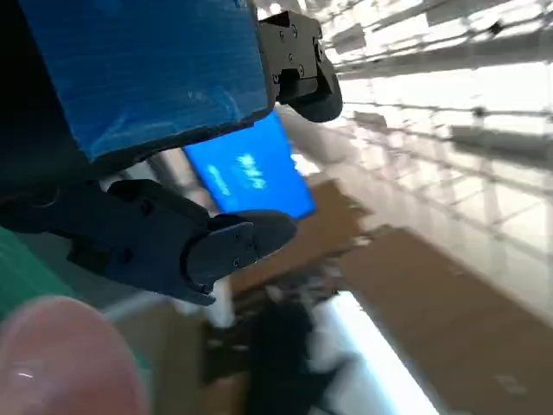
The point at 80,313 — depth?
34 centimetres
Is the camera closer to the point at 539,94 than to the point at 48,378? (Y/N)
N
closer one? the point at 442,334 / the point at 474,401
the point at 474,401
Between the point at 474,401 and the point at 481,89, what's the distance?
227 centimetres
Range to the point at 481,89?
271 centimetres
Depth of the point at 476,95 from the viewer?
277 centimetres
